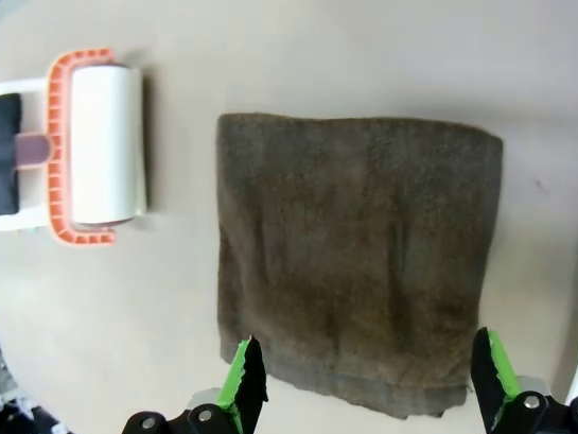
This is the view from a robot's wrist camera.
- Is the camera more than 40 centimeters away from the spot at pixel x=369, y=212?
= No.
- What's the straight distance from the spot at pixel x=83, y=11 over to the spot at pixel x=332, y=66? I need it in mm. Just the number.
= 254
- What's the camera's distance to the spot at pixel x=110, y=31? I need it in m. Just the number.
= 0.271
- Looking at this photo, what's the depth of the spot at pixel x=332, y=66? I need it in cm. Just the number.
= 19.8
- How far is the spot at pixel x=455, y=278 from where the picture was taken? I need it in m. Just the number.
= 0.178
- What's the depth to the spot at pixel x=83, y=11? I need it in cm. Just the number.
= 28.6
